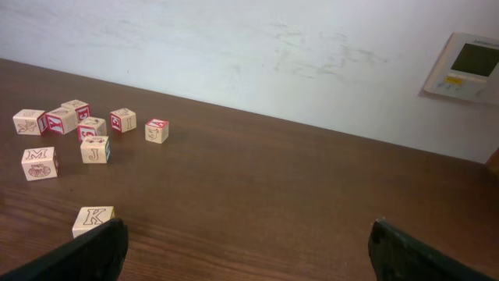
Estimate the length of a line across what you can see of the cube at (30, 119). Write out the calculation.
Physical span ≈ 3.9 cm
Opposite edges: (30, 109), (30, 134)
Span in pixels = 134 - 109 = 25 px
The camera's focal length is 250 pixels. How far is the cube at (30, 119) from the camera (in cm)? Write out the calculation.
Depth = focal length · physical span / span in pixels = 250 · 3.9 / 25 = 39.0 cm
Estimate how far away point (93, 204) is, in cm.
30.3
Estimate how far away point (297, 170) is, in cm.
44.8
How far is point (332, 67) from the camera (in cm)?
56.0
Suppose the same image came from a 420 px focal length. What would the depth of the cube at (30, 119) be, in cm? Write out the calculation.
Depth = focal length · physical span / span in pixels = 420 · 3.9 / 25 = 65.5 cm
